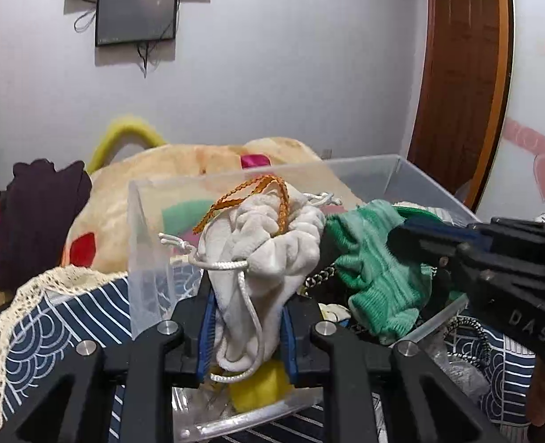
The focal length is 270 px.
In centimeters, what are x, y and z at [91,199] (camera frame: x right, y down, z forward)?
(-42.3, -4.9, 53.8)

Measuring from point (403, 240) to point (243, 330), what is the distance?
0.097 meters

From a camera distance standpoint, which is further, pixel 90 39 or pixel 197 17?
pixel 197 17

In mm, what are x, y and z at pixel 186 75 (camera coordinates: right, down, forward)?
(-425, -736, 1190)

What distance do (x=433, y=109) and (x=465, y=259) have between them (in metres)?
2.224

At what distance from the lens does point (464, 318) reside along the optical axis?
18.8 centimetres

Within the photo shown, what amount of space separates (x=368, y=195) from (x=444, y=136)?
199.8cm

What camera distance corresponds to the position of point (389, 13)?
141.6cm

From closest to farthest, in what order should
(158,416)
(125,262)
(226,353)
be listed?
(158,416) → (226,353) → (125,262)

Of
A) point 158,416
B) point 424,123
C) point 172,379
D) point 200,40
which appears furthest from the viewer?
point 424,123

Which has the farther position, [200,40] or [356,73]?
[356,73]

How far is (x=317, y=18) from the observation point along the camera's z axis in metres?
1.277

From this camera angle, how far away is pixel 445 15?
1.321m

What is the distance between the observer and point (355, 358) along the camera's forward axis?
6.6 centimetres

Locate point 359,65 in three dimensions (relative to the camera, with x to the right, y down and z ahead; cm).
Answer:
(61.0, -103.7, 156.4)

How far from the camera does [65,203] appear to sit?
19.75 inches

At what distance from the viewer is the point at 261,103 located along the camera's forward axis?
144.7 cm

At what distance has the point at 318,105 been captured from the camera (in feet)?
5.290

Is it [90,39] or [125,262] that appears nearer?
[125,262]

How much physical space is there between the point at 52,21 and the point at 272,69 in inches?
48.49

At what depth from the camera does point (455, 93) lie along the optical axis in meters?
1.516

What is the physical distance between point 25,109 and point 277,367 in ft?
5.134

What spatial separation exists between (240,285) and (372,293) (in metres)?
0.074
